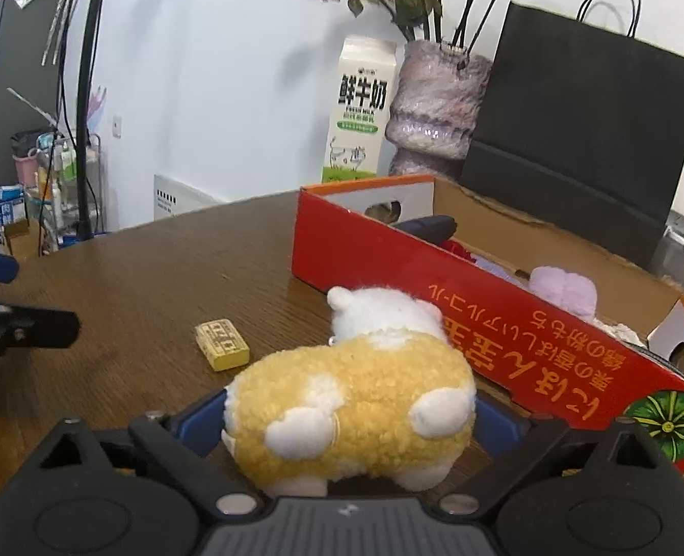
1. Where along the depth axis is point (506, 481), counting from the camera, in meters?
0.058 m.
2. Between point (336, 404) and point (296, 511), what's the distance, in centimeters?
5.2 cm.
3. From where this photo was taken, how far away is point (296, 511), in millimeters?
52 mm.
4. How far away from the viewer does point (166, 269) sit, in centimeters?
28.3 cm.
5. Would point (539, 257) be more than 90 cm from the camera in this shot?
No.
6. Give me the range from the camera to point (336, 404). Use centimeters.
10.3 cm.
